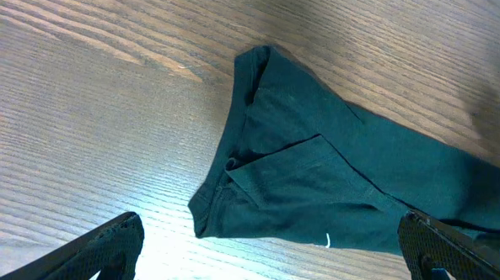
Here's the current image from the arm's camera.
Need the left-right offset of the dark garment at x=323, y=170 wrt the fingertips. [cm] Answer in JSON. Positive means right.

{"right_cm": 5.5}

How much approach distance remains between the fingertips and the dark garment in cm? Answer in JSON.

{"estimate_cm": 17.3}

